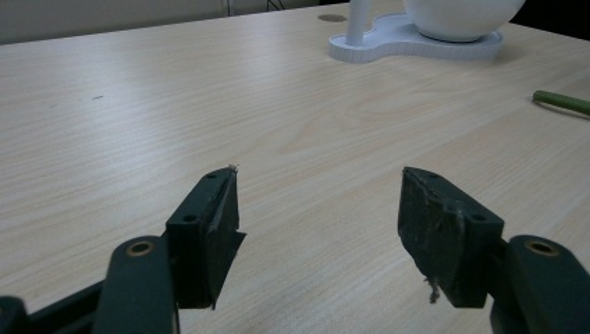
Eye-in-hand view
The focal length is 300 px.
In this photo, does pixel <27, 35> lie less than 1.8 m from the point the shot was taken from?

Yep.

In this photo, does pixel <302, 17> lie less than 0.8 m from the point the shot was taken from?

Yep.

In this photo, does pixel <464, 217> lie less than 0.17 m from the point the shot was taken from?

Yep.

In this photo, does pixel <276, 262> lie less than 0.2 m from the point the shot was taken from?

Yep.

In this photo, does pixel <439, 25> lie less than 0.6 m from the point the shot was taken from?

Yep.

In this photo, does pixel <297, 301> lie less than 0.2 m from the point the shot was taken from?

Yep.

